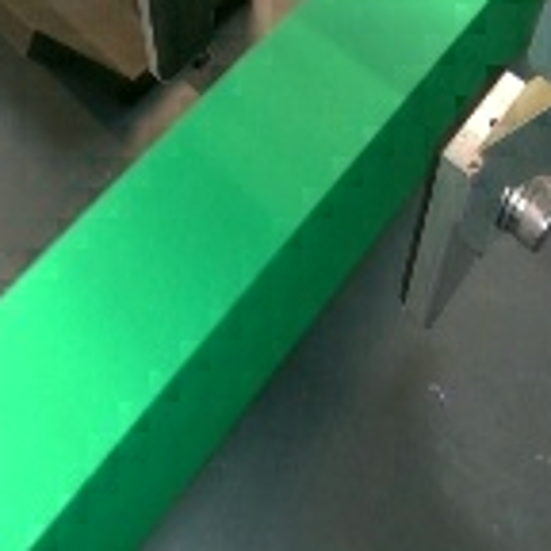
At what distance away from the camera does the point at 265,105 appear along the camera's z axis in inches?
5.57

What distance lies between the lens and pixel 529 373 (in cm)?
15.1

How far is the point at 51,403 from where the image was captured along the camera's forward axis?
4.54 inches

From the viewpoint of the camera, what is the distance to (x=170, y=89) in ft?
0.648

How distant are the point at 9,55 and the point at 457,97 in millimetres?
151

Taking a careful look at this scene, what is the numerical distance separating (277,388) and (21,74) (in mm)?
126

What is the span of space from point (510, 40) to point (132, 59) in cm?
12.0

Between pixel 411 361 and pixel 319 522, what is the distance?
0.129ft

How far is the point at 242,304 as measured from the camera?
121 mm

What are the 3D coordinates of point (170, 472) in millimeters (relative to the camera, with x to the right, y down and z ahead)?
(-23, 32, 128)

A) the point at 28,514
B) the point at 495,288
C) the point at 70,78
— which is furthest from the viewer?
the point at 70,78

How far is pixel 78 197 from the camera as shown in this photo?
0.179 metres

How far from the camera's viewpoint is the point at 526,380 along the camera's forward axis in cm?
15.0

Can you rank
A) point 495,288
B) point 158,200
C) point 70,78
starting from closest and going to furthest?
point 158,200
point 495,288
point 70,78

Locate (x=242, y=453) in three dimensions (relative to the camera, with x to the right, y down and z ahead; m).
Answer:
(-0.008, 0.032, 0.143)

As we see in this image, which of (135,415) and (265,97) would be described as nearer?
(135,415)

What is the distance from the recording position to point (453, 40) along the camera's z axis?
15.0 centimetres

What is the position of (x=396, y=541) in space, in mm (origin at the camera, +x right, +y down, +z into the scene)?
(27, 45, 134)

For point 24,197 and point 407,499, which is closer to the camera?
point 407,499

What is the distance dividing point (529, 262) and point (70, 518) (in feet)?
0.418

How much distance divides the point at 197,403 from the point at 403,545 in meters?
0.052

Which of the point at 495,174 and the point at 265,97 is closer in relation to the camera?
the point at 495,174

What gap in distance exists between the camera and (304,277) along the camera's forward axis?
140 mm
